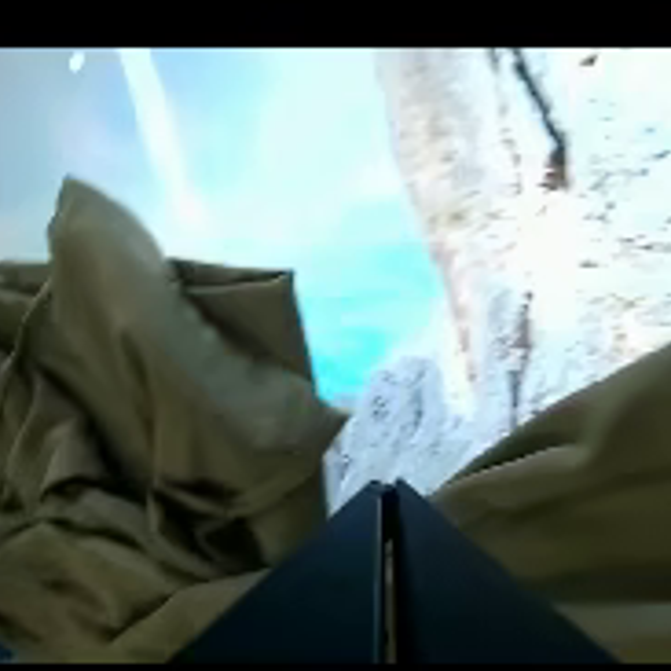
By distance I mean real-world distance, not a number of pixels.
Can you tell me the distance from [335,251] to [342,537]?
1.020ft

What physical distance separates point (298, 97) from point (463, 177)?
10.2cm

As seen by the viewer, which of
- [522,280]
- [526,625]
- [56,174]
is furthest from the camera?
[56,174]

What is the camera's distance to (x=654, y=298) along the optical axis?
0.346 metres

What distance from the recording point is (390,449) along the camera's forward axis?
432 mm

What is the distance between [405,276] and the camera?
0.415 m

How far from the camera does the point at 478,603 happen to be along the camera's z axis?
4.35 inches

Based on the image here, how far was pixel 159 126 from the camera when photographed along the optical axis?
0.486m

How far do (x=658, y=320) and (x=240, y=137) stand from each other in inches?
9.12

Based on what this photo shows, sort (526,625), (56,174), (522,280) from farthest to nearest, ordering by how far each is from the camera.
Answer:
(56,174) → (522,280) → (526,625)

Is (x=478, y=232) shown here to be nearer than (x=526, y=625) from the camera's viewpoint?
No

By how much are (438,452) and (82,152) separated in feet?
0.961

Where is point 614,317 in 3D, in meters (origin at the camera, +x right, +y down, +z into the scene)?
(0.115, -0.007, 0.356)

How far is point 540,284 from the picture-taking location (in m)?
0.373

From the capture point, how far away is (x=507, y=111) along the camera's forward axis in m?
0.373

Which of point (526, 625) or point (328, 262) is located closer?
point (526, 625)

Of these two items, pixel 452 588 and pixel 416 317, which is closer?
pixel 452 588

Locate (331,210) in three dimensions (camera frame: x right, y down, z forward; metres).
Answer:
(-0.002, -0.063, 0.432)

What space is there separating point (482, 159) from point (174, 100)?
0.190 metres

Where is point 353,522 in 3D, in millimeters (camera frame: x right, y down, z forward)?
(3, 32, 141)

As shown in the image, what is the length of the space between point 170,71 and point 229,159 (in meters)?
0.064

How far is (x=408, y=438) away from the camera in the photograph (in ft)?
1.391

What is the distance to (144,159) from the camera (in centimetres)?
49.8
